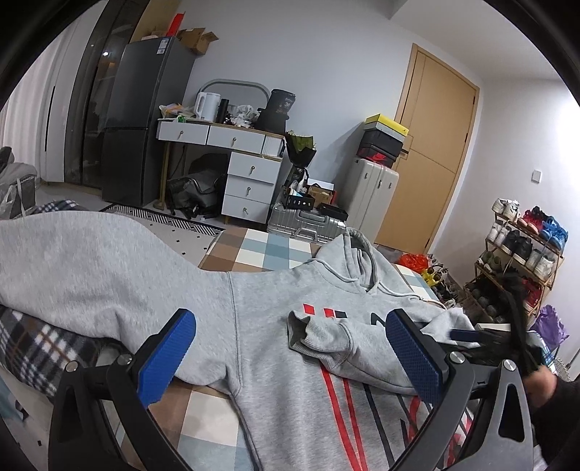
- the bed at (254, 250) camera range: 0.47 meters
- spatial distance the point at (402, 241) to the bed at (254, 250): 1.96 meters
- how much farther the point at (328, 212) is than the point at (421, 389): 1.18 meters
- the point at (191, 400) vs the point at (301, 175) farther: The point at (301, 175)
- closer to viewer the point at (402, 241) vs the point at (242, 59): The point at (242, 59)
- the point at (370, 128) z distance from camera: 1.35 meters
